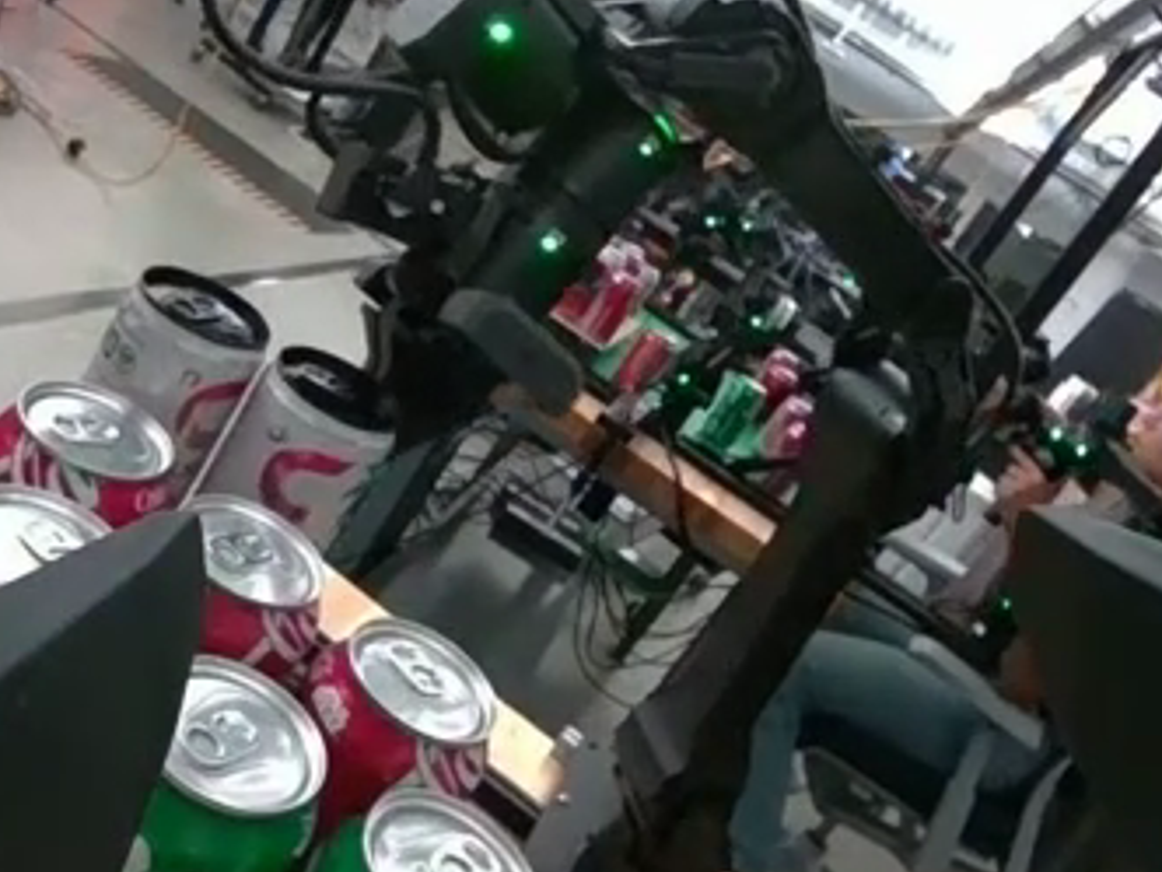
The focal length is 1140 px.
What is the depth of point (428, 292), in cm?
47.7
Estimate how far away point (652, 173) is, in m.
0.497
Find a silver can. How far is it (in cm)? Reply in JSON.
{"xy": [302, 450], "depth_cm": 42.3}
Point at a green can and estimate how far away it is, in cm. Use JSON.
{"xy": [222, 835], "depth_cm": 27.0}
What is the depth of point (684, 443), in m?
1.876
